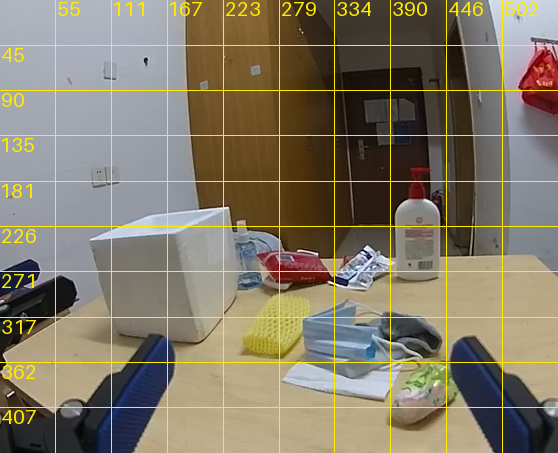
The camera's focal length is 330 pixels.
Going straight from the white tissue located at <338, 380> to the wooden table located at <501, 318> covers 0.256 m.
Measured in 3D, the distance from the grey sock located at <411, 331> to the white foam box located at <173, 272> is 0.307 m.
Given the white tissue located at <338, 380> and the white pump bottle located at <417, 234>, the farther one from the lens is the white pump bottle.
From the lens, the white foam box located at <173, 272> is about 0.418 m away.
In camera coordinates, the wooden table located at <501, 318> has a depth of 0.374 m.
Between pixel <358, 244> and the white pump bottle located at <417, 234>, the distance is 3.003 m.
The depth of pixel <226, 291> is 0.537 m.
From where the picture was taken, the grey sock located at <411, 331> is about 0.353 m away.
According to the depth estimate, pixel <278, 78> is 1.907 m from the camera.
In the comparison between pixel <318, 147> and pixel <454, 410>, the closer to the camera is pixel <454, 410>.
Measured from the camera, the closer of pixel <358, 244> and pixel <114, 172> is pixel <114, 172>.
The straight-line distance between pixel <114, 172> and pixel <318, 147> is 1.754 m.
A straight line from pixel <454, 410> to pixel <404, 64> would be 4.374 m long.
